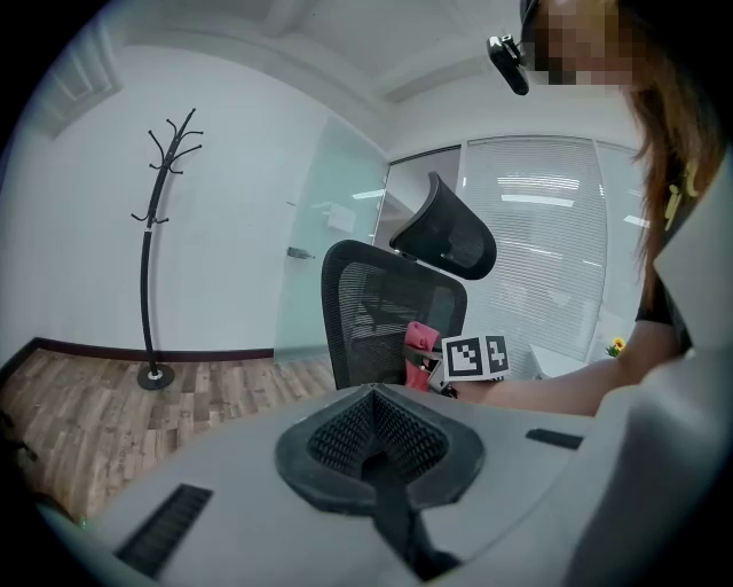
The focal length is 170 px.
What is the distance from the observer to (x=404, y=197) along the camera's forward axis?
5.451 feet

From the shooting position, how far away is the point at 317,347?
66.99 inches

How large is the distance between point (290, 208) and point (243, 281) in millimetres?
697

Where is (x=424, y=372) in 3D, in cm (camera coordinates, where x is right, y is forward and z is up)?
(10.9, 31.1, -14.6)

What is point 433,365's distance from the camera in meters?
0.285

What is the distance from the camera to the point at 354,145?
55.99 inches

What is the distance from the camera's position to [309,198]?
1326 mm

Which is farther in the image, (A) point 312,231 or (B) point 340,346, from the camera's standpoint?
(A) point 312,231

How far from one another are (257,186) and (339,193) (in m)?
0.732

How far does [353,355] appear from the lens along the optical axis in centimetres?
32.1

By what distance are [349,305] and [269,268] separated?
125.7 cm

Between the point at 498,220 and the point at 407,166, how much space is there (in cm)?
119.1

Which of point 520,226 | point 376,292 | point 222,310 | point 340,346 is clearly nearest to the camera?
point 340,346

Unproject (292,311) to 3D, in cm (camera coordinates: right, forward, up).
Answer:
(-67.0, 145.9, -13.0)

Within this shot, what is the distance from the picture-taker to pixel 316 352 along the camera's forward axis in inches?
66.91

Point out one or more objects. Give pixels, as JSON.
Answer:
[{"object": "black coat stand", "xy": [144, 265]}]

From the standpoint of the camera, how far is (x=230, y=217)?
3.266ft

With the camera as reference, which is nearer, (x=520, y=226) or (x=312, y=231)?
(x=520, y=226)
